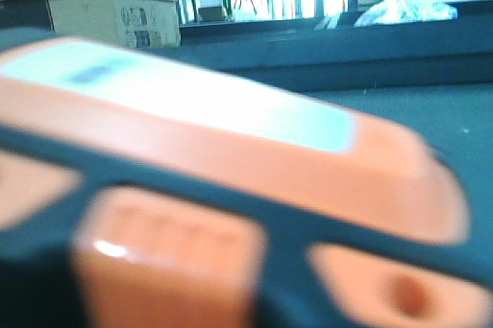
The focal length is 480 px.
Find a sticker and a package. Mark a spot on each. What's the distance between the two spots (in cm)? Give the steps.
Sticker: at (161, 87), depth ≈ 7.4 cm
Package: at (136, 23), depth ≈ 82.2 cm
Gap across the image ≈ 35.8 cm
Depth gap = 82.2 - 7.4 = 74.8 cm
Straight-line distance = √(gap across the image² + depth gap²) = √(35.8² + 74.8²) = 82.9 cm
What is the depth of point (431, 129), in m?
0.532
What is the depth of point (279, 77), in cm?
70.3
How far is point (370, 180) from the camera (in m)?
0.063
